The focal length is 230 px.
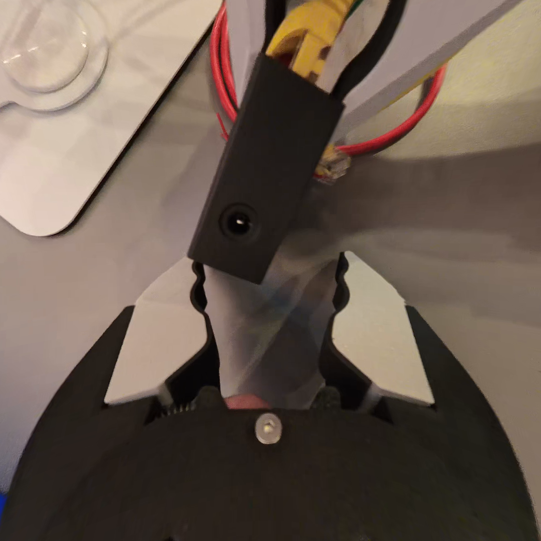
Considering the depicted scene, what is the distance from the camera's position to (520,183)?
0.138 metres

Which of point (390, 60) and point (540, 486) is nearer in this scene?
point (390, 60)

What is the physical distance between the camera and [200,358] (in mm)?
68

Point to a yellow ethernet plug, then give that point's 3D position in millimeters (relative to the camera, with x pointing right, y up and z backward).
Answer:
(304, 38), at (9, 58, -57)

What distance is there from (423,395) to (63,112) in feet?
0.841

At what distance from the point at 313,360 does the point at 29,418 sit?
0.197 meters

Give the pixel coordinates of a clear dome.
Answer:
(44, 50)

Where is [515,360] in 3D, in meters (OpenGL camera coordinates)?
(0.144, -0.053, -0.133)

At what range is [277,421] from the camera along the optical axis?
51mm

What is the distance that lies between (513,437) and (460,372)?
130 millimetres

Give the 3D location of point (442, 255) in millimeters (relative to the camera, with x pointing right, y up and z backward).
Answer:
(106, 9, -140)

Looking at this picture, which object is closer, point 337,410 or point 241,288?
point 337,410

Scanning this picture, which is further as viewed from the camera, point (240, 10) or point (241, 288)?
point (241, 288)

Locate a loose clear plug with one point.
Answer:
(333, 166)

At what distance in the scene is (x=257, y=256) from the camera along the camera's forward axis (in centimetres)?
6.7

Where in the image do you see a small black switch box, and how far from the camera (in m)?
(263, 175), 0.059 m

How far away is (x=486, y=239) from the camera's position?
0.138 metres

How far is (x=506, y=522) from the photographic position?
4.0 cm

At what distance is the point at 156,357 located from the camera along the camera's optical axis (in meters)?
0.068

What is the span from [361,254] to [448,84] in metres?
0.121

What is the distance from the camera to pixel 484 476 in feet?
0.149
